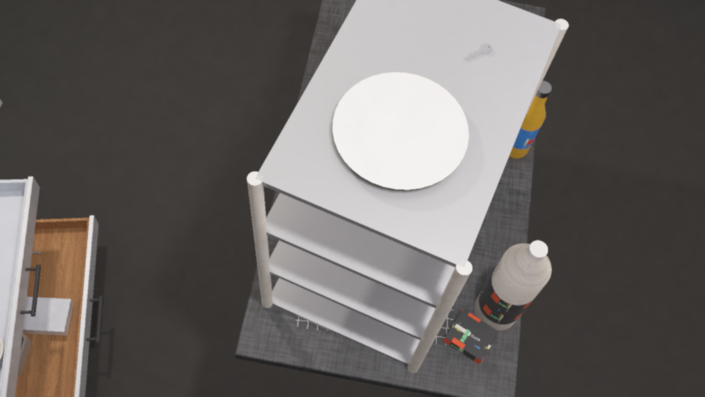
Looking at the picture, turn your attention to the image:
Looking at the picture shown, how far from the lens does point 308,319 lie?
5.043 ft

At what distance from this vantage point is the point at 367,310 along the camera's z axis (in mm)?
1374

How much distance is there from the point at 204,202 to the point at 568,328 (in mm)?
1174

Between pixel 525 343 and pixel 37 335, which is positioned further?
pixel 525 343

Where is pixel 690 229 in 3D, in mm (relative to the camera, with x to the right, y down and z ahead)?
(1083, 100, 2528)

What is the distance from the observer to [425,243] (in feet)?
3.49

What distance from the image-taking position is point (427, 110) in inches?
45.48

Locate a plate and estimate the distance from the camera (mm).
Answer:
(400, 131), 1138 mm

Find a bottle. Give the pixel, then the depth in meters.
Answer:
(514, 284), 1.357 meters

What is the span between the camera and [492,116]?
1.16 m

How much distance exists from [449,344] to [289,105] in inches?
51.78

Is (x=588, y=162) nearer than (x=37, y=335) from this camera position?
No

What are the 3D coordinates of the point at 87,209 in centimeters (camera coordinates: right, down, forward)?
(-81.5, 3.3, 242.7)

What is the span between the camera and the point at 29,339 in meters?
2.13

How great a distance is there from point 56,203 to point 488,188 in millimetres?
1720

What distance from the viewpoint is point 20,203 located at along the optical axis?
6.725 feet

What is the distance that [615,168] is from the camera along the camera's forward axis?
2.61 meters

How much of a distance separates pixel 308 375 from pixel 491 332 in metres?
0.84

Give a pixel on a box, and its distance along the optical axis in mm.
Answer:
(470,336), 1527 mm
